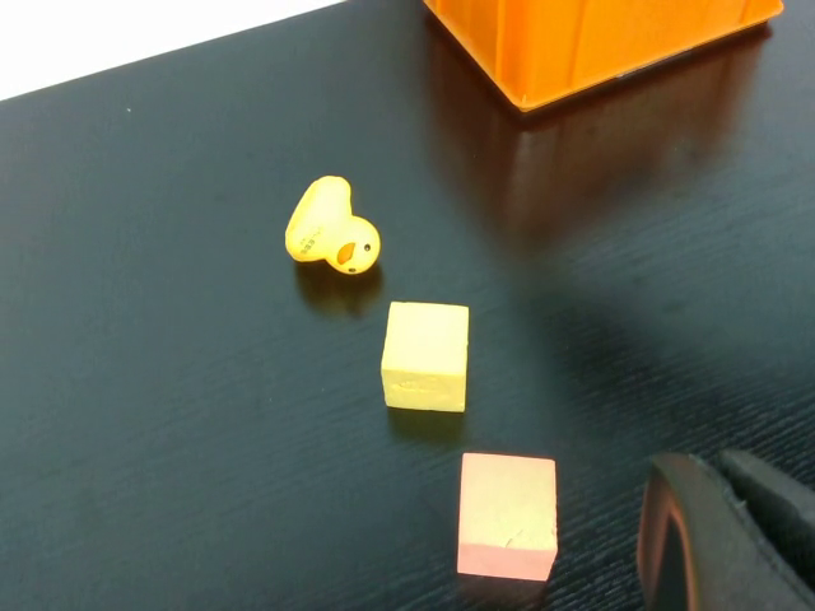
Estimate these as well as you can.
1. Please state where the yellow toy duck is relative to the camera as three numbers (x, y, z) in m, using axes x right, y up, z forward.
(-0.036, 0.046, 0.397)
